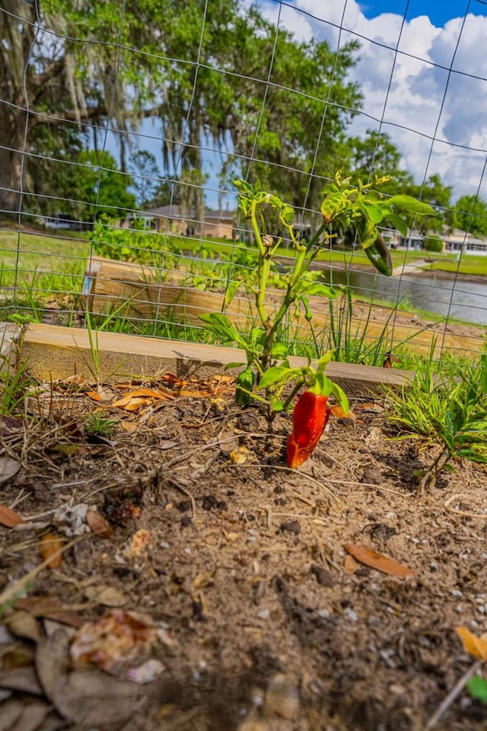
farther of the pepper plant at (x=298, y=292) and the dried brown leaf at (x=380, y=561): The pepper plant
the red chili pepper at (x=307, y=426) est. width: 3.8 centimeters
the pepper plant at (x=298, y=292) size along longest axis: 32.5 centimeters
